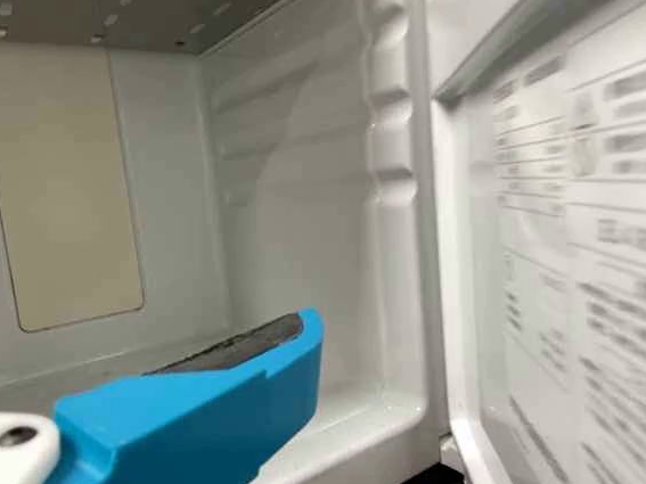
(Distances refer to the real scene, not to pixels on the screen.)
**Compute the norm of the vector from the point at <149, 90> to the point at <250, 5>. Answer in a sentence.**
They're about 0.135 m apart.

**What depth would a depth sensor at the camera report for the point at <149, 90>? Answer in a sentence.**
Its depth is about 0.439 m.

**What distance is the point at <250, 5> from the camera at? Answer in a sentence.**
The depth is 0.352 m.

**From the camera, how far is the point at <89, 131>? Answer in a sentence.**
I'd estimate 0.417 m.

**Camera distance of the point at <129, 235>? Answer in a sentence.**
It's roughly 0.442 m from the lens.

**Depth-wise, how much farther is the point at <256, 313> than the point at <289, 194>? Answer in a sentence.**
The point at <256, 313> is farther by 0.075 m.

